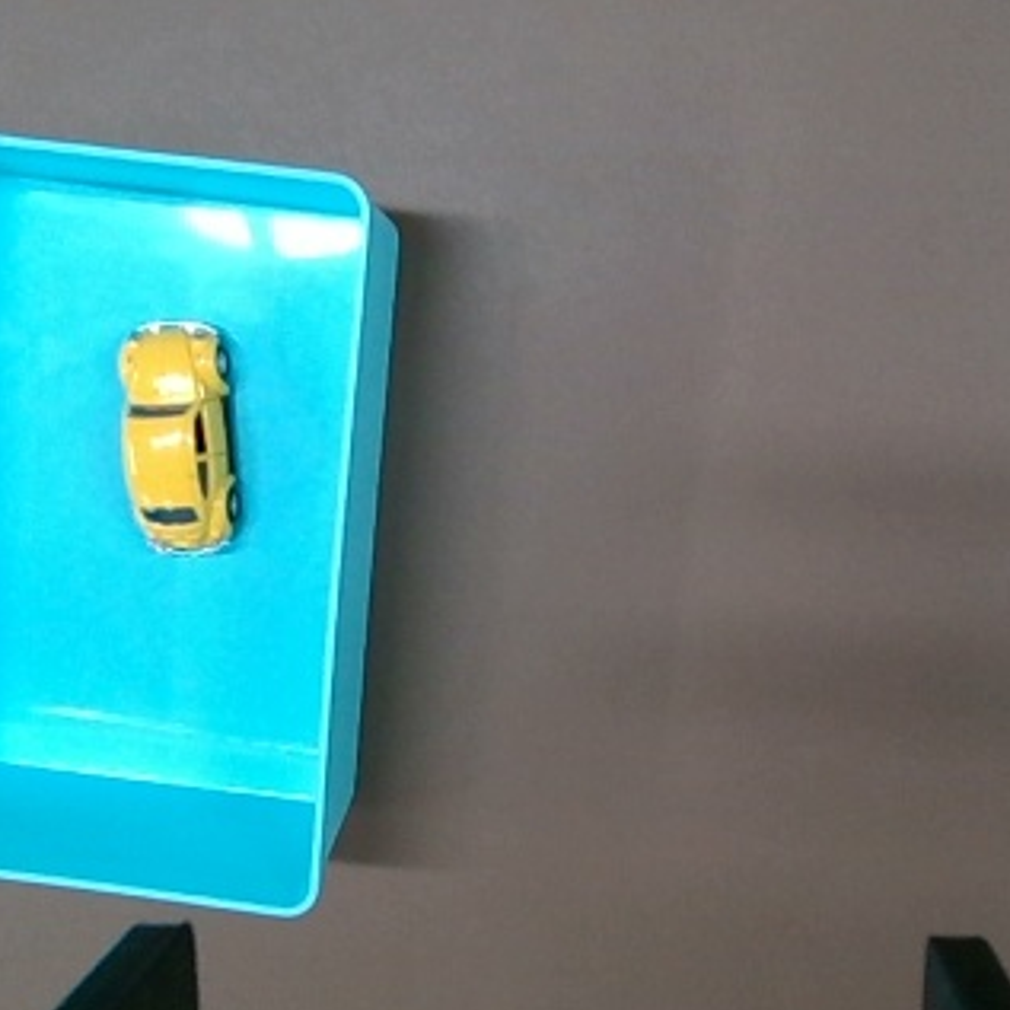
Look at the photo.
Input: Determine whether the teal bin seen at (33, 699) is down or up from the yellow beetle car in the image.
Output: down
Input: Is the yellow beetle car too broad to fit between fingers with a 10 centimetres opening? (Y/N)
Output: N
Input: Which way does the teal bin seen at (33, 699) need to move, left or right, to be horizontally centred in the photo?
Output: right
